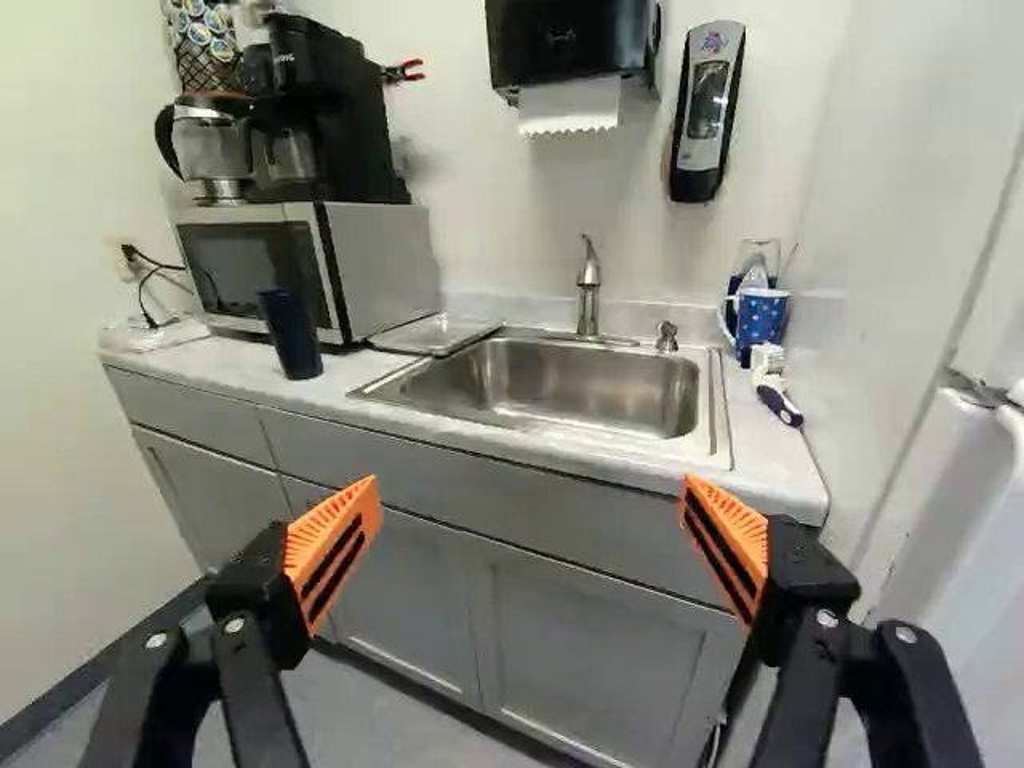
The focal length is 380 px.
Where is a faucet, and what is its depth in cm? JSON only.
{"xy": [588, 279], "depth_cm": 88.7}
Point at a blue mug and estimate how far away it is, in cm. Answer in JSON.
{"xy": [759, 304], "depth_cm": 72.0}
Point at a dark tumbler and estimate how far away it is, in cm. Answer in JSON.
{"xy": [282, 308], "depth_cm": 66.5}
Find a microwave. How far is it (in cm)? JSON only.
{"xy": [360, 263], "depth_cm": 85.4}
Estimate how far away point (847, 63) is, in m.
0.57
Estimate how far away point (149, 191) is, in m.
0.93
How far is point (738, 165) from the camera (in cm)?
76.7
